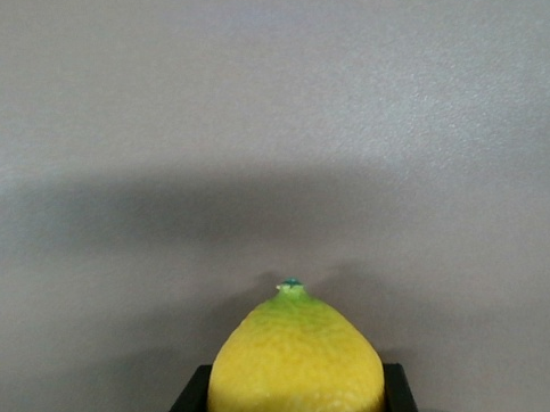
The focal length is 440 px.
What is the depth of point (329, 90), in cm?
16.1
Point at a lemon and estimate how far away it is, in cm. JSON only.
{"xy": [295, 390], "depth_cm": 12.0}
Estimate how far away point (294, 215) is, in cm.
16.7
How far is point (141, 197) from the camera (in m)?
0.165
